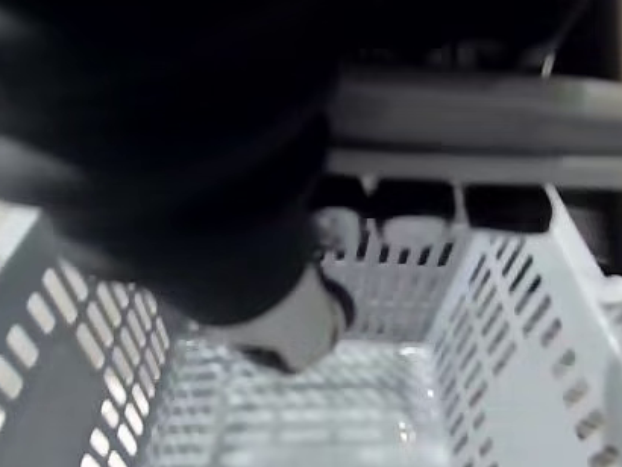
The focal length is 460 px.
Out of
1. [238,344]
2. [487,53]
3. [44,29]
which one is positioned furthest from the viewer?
[238,344]

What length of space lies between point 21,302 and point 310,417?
23.2cm

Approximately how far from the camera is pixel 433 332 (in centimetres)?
40.2

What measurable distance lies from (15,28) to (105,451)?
0.299m

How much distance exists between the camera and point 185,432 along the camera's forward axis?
356mm

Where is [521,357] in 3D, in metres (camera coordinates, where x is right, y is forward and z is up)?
(0.125, 0.266, -0.073)

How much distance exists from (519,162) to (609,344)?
176 mm

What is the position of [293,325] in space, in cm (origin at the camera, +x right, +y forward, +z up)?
(-0.4, 10.9, -2.2)

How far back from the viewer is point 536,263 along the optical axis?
0.840 ft

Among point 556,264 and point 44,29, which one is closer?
point 44,29

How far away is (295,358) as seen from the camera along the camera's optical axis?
12.1 centimetres

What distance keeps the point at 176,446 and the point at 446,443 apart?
8.11 inches

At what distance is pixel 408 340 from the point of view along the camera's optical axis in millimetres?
416

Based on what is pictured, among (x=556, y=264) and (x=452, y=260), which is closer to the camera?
(x=556, y=264)

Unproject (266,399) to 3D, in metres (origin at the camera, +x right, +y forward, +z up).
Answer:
(-0.036, 0.379, -0.137)

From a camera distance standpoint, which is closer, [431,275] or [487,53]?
[487,53]

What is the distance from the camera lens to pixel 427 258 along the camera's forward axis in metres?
0.351

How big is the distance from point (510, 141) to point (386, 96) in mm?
22

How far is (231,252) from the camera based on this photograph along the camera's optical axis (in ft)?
0.235

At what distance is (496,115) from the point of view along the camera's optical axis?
0.071m

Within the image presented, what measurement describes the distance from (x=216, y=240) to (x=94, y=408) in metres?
0.257

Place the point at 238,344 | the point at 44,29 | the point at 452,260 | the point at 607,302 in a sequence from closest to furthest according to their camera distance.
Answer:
the point at 44,29, the point at 238,344, the point at 607,302, the point at 452,260

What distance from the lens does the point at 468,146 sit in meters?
0.074
